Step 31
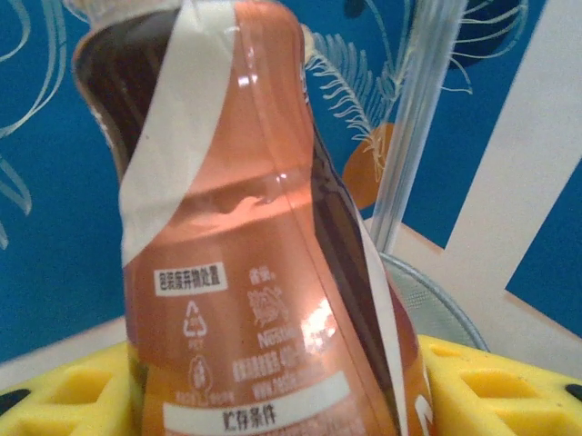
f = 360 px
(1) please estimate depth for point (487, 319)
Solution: 58.8 centimetres
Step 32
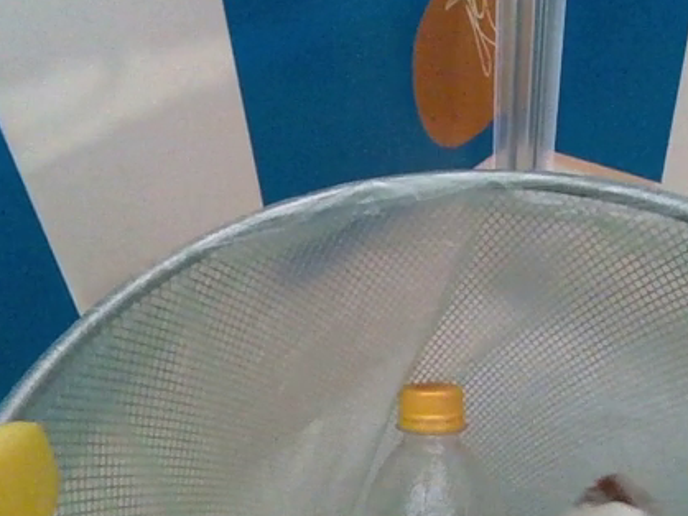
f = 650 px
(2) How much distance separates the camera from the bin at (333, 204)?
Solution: 25.5 centimetres
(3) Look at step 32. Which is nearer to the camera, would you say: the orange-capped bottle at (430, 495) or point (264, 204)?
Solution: the orange-capped bottle at (430, 495)
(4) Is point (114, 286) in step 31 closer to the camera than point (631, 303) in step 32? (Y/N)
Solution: N
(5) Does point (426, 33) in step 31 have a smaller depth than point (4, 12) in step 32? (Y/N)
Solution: N
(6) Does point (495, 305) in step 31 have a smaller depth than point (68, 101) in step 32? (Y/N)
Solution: N
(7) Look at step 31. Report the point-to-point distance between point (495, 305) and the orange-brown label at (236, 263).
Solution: 62.8 centimetres
